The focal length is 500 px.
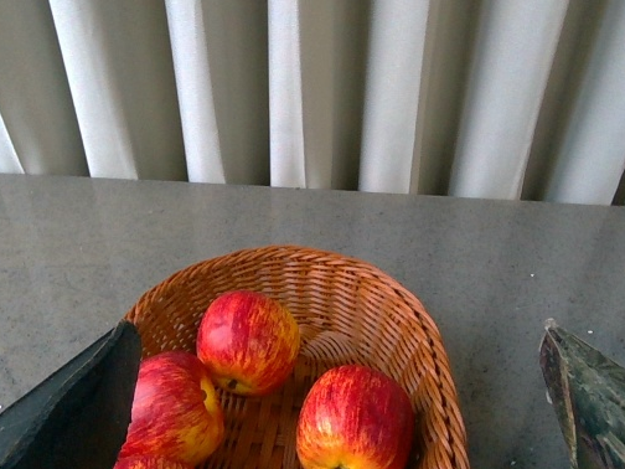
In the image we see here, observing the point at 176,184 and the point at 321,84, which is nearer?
the point at 321,84

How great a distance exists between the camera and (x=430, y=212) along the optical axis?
25.38 inches

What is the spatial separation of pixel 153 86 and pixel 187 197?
0.164 m

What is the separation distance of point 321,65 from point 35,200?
0.427 metres

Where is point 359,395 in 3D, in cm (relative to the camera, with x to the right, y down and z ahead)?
(2.6, 9.1, 28.2)

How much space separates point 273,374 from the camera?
336 millimetres

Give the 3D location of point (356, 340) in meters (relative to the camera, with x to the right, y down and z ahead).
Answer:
(0.036, 0.089, 0.417)

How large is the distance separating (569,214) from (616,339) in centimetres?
24.0

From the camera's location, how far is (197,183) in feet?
2.329

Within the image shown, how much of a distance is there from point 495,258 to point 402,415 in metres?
0.315

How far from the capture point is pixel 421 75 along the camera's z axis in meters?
0.593

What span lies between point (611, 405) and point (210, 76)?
1.981ft

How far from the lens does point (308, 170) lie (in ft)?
2.200

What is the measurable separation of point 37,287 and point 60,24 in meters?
0.326

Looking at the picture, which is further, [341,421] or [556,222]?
[556,222]

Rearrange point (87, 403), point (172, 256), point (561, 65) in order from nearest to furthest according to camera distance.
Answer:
point (87, 403), point (172, 256), point (561, 65)

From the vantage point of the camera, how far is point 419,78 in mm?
597

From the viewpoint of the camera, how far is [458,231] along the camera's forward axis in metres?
0.607

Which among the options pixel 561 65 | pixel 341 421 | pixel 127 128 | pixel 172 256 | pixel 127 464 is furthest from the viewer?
pixel 127 128

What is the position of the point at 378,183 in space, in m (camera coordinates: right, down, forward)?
(0.091, -0.071, 0.688)

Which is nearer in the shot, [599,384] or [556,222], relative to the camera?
[599,384]

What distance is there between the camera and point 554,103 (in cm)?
63.6

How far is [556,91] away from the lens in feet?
2.049
